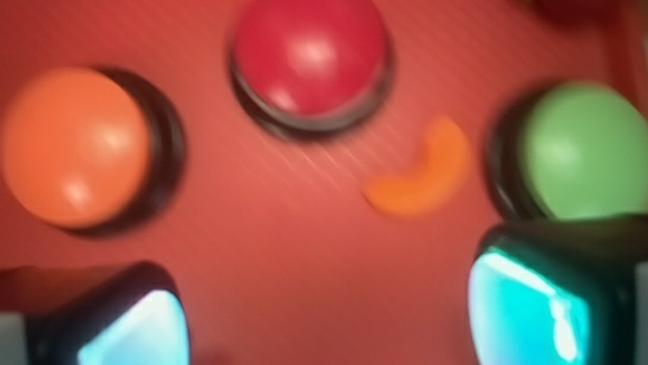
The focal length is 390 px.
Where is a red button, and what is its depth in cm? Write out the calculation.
Position in the image: (312, 52)
Edge pixels: (234, 47), (387, 47)
Apparent span = 387 - 234 = 153 px
Physical span ≈ 7.2 cm
Distance = focal length * physical span / apparent span = 390 * 7.2 / 153 = 18.4 cm
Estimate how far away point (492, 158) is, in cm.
20.2
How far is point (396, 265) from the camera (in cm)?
20.3
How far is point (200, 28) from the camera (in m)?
0.21
